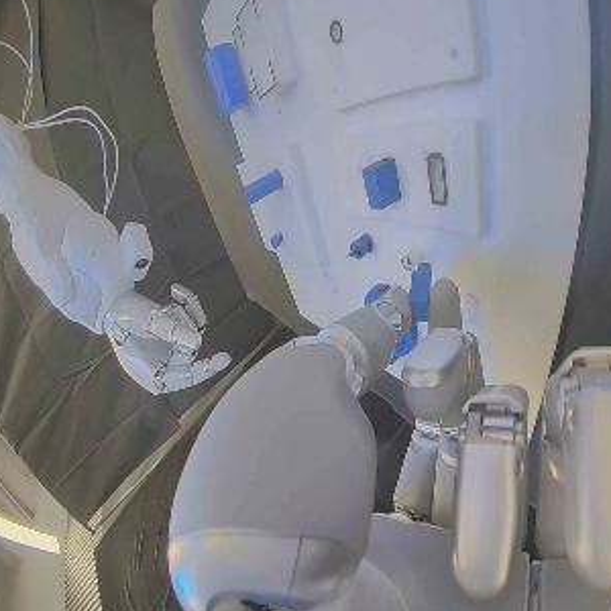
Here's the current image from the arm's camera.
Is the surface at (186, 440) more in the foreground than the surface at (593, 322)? no
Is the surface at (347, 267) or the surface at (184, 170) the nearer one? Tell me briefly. Going with the surface at (347, 267).
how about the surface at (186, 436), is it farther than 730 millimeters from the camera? yes
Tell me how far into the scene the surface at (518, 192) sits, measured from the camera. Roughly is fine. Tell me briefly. 106 millimeters from the camera.
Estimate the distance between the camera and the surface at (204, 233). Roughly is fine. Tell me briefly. Somewhere near 1234 millimeters.
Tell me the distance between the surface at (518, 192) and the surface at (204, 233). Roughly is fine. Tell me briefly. About 1275 millimeters, straight-line.
